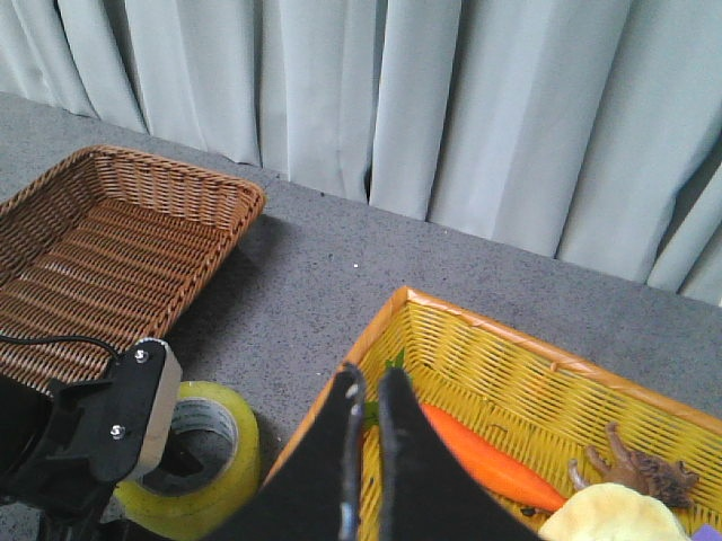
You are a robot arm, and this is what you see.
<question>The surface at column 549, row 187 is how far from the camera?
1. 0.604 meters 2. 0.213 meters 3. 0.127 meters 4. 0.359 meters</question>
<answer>1. 0.604 meters</answer>
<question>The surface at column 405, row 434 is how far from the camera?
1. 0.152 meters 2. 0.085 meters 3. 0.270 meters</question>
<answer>2. 0.085 meters</answer>
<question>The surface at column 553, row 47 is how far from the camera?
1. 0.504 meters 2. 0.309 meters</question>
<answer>1. 0.504 meters</answer>
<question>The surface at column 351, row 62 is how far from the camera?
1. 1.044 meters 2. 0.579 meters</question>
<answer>2. 0.579 meters</answer>
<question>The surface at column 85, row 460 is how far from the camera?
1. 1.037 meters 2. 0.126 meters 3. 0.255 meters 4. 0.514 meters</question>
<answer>3. 0.255 meters</answer>
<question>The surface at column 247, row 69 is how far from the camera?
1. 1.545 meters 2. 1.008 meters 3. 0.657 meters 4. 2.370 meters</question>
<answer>3. 0.657 meters</answer>
